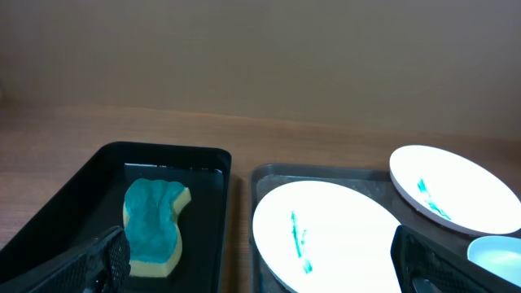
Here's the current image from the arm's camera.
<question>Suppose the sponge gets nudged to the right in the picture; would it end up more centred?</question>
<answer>yes</answer>
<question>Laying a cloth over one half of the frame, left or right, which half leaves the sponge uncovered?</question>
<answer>right</answer>
